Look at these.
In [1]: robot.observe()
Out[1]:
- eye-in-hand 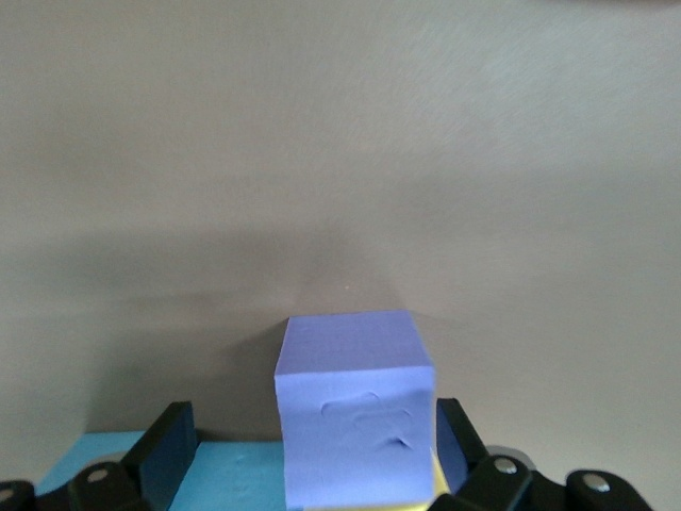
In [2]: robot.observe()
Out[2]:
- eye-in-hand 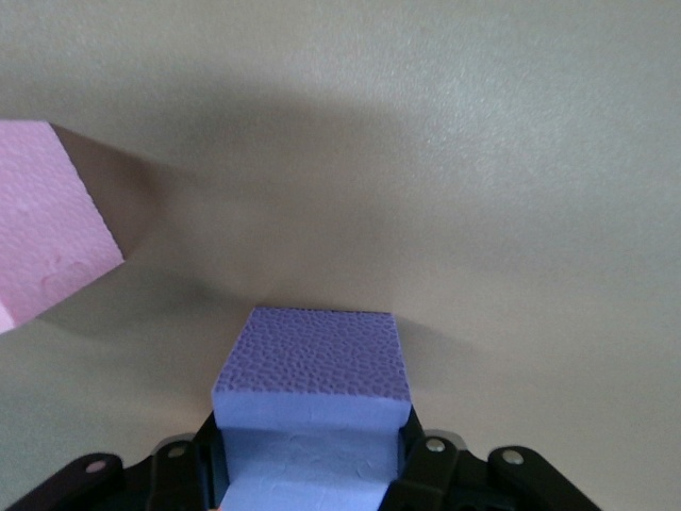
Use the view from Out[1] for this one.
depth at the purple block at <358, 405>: 15.0 centimeters.
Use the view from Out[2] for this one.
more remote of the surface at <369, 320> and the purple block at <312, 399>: The surface at <369, 320>.
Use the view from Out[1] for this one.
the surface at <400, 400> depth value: 15.1 centimeters.
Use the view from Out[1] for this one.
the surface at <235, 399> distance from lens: 21.7 centimeters.
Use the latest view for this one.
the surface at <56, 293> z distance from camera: 13.2 centimeters.
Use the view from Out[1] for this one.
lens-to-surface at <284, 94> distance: 18.5 centimeters.
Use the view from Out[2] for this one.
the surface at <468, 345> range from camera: 17.9 centimeters.
